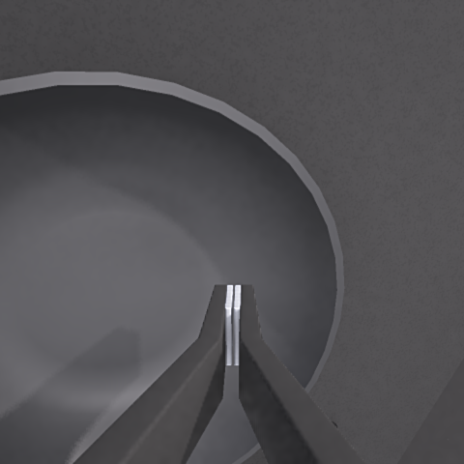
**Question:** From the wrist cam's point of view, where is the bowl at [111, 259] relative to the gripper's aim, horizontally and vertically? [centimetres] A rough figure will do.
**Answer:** That's 5 cm to the left and 1 cm up.

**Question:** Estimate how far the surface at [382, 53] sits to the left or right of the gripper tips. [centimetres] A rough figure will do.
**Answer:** Roughly 6 cm to the right for the surface at [382, 53].

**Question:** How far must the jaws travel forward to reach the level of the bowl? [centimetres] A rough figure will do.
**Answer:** 2 cm from the fingertips.

